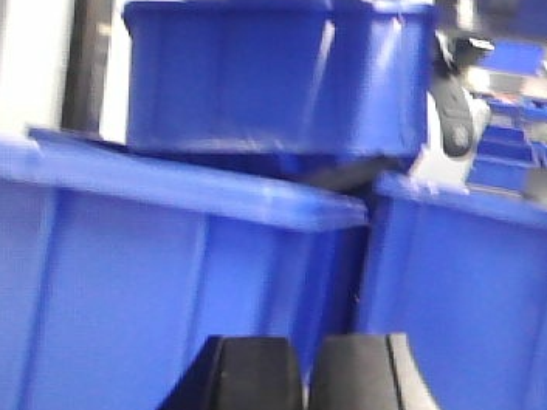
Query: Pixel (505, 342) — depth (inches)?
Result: 22 inches
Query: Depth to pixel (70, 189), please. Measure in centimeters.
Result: 33 centimeters
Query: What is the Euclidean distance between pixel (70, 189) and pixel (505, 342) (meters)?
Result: 0.35 meters
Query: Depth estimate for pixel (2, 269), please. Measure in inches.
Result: 13 inches
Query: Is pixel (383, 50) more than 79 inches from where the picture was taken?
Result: no
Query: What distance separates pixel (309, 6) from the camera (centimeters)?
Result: 82 centimeters
